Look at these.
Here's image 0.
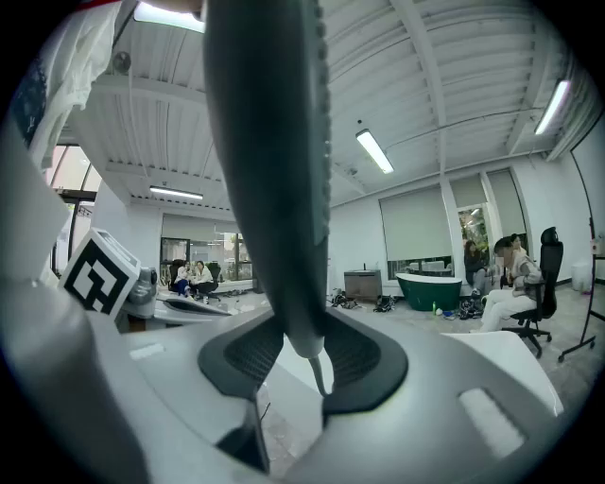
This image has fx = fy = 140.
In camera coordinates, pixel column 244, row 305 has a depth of 316 cm.
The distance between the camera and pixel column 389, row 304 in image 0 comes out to 234 cm.
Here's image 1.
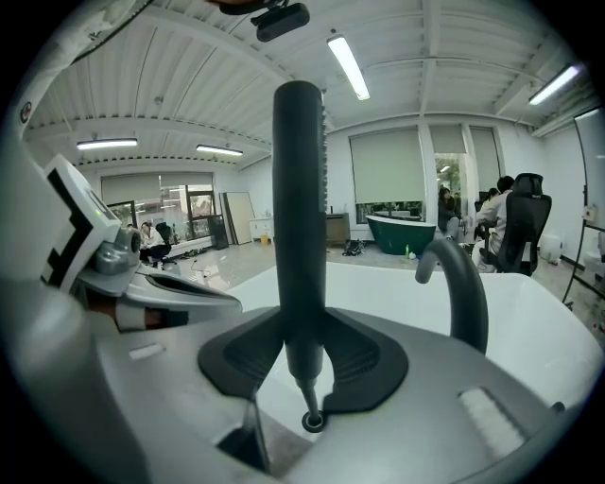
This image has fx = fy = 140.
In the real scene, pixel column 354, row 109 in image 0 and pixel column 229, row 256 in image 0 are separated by 508 cm, point to point.
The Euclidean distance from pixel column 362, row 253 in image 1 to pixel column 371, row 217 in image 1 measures 65 cm.
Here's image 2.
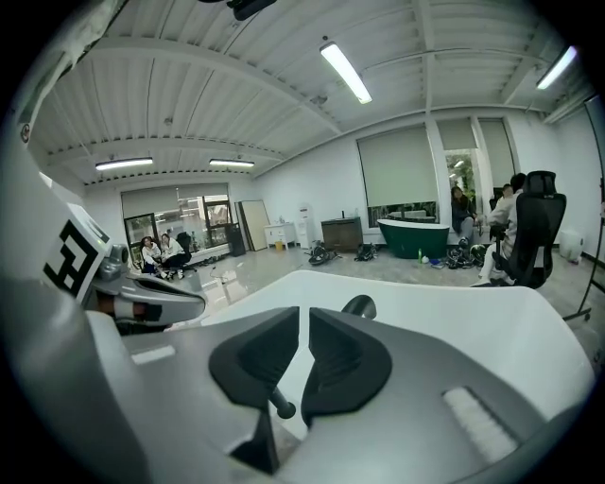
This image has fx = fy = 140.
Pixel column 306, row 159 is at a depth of 348 cm.
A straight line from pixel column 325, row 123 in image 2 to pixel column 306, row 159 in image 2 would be 135 cm long.
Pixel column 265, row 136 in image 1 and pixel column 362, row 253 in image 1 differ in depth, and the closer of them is pixel column 362, row 253 in image 1.
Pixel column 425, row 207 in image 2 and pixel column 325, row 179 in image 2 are 230 cm apart.
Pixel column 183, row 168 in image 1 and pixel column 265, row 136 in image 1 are 264 cm apart.
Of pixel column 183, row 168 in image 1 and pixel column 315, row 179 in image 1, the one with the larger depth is pixel column 183, row 168 in image 1.
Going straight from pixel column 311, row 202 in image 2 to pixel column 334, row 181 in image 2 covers 83 cm.
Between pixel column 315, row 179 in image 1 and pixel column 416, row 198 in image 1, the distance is 331 cm.
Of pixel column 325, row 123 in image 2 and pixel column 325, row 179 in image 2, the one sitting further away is pixel column 325, row 179 in image 2.
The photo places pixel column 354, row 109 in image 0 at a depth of 128 cm.
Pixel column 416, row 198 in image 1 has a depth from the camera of 239 cm.
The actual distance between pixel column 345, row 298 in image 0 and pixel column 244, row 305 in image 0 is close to 241 cm.
